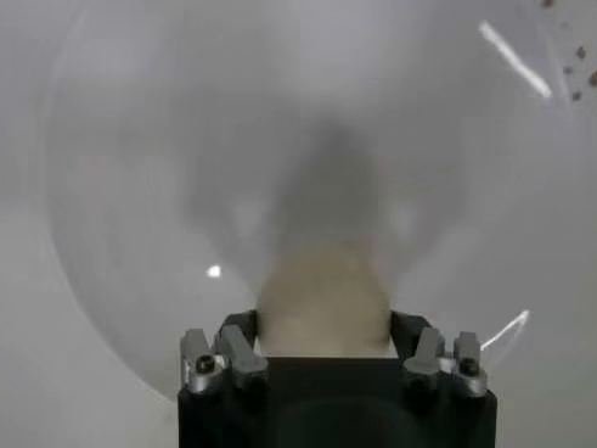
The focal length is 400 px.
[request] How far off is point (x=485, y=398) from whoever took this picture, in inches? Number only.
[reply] 5.7
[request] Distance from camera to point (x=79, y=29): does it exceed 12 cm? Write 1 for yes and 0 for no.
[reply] 1
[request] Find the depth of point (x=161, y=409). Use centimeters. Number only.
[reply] 25.6
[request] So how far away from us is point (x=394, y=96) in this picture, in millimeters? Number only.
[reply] 249
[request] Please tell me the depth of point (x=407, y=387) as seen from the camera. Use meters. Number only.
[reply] 0.149
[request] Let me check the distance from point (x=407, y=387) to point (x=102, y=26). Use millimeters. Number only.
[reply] 238
